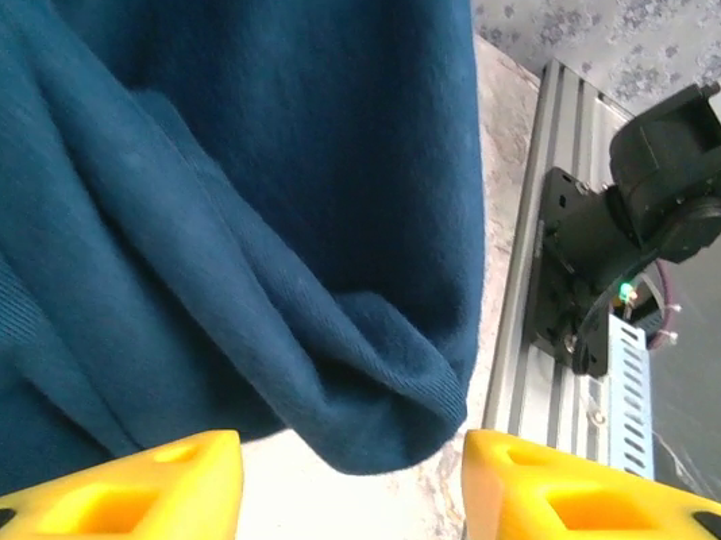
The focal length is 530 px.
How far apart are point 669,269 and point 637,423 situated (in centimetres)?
19.3

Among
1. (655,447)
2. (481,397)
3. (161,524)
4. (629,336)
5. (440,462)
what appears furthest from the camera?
(629,336)

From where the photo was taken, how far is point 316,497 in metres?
0.254

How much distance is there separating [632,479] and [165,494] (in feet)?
0.205

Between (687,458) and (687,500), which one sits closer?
(687,500)

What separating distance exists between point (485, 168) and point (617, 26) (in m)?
0.291

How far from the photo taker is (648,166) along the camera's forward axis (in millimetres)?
332

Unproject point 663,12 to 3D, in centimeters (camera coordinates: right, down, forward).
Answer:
(32.5, -27.6, 56.8)

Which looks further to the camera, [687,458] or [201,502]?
[687,458]

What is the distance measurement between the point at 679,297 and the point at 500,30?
36.3 centimetres

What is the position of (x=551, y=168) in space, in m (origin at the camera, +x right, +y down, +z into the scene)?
(0.180, -0.096, 0.503)

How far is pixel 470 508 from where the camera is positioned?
90 mm

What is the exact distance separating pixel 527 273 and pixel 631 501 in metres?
0.352

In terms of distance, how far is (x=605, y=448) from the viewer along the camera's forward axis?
356 mm

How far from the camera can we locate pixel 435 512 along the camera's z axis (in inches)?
10.95

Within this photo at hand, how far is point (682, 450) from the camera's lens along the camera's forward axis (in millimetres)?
392

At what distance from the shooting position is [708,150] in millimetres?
308

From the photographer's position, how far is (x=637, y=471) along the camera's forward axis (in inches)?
14.14

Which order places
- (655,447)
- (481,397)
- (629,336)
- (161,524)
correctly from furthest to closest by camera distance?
(629,336)
(655,447)
(481,397)
(161,524)

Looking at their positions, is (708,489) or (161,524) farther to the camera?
(708,489)

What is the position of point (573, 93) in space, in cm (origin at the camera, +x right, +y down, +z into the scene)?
(24.3, -20.2, 60.7)

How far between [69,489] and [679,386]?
0.467 m

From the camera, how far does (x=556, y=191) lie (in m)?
0.469
